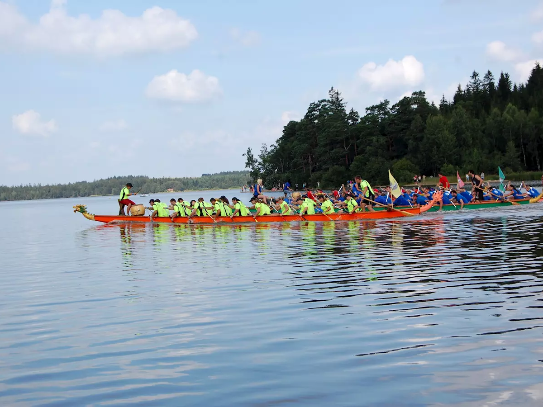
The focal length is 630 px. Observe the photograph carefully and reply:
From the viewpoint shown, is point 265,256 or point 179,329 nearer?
point 179,329

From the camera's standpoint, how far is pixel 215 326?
9201mm

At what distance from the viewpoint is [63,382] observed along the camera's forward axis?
7017 mm

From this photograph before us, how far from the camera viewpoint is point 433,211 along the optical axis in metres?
30.2

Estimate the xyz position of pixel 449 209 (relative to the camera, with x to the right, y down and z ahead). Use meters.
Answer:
(8.57, 0.30, 30.10)

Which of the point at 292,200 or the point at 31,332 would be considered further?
the point at 292,200

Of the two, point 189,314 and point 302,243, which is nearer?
point 189,314

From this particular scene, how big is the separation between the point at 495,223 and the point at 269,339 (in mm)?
17584

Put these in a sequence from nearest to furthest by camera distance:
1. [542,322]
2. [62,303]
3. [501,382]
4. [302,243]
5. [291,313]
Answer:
[501,382] → [542,322] → [291,313] → [62,303] → [302,243]

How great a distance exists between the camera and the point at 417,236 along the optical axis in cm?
2065

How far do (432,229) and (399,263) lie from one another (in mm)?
8752

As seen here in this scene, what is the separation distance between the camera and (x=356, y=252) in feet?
57.2

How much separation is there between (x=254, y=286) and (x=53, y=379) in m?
5.78

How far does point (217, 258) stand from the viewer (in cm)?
1793

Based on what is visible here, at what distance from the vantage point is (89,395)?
6467 millimetres

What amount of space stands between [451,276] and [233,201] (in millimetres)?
19679

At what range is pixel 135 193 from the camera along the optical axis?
40.1 m

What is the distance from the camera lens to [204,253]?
19.4m

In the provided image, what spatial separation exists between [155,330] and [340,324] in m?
2.73

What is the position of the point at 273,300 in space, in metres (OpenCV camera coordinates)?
(0.04, 1.70, 11.00)

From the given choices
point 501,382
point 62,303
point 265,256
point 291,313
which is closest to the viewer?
point 501,382

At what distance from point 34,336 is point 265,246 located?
11.7 meters

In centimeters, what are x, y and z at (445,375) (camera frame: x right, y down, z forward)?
(176, 173, 632)
